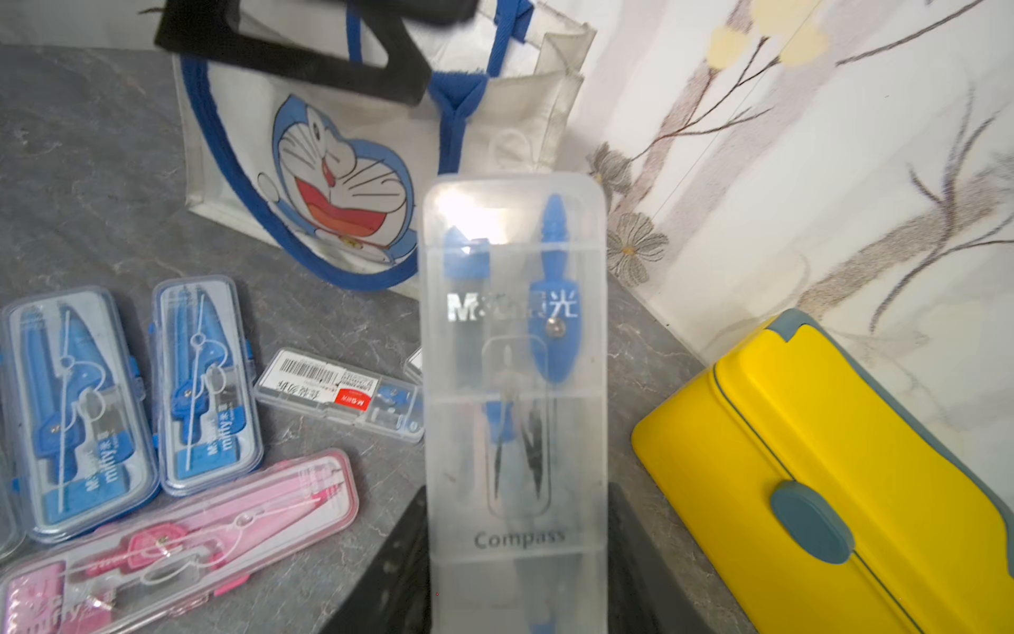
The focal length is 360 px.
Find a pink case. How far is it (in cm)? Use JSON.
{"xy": [181, 543], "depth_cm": 20.2}
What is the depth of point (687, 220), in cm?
46.3
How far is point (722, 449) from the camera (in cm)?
27.3
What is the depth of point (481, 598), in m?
0.08
